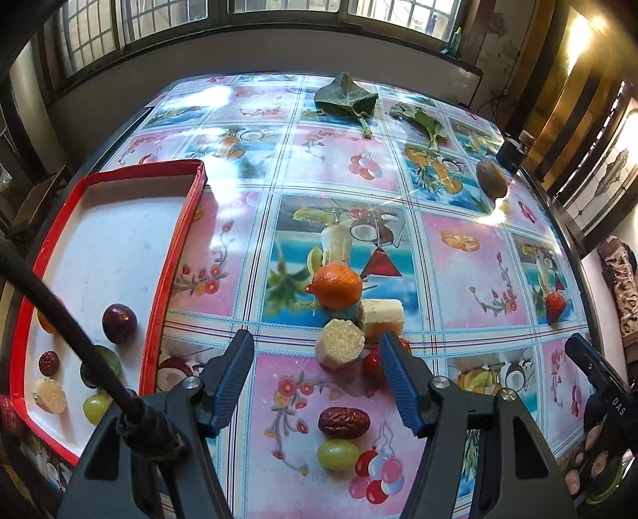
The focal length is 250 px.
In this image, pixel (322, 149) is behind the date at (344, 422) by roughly 15.1 cm.
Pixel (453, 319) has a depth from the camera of 18.1 cm.
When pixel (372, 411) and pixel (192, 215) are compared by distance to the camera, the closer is pixel (372, 411).
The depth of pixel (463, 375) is 15.7 cm.
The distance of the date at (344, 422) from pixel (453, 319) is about 12.4 cm.
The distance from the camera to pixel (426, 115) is 30.2 cm.
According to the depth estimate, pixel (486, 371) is 15.9 cm from the camera.
